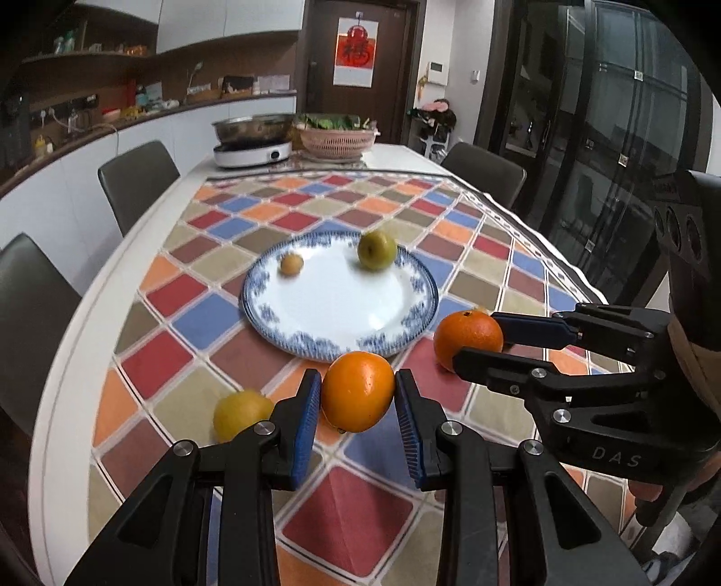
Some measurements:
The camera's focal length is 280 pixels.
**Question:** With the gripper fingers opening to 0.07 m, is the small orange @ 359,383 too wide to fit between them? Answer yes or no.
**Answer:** No

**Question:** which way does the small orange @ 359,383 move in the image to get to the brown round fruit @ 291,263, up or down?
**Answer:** Up

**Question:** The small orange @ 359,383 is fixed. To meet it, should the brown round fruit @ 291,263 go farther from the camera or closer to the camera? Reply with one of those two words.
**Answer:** Closer

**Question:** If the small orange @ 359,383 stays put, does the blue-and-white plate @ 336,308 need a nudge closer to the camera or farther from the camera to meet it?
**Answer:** Closer

